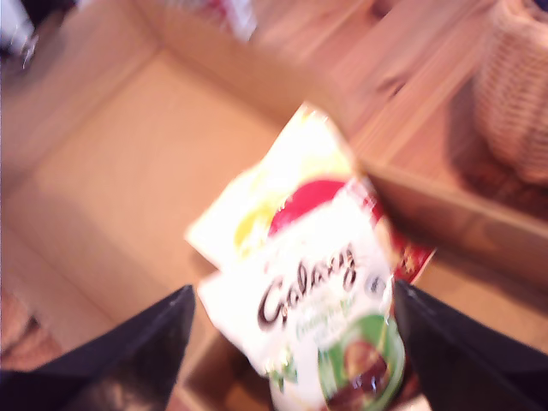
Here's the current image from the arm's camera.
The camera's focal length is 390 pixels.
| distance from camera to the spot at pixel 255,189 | 25.8 centimeters |
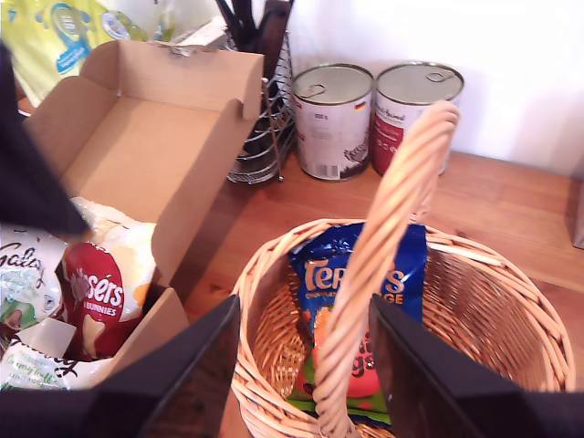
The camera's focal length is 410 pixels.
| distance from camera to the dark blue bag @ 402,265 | 29.8 centimeters |
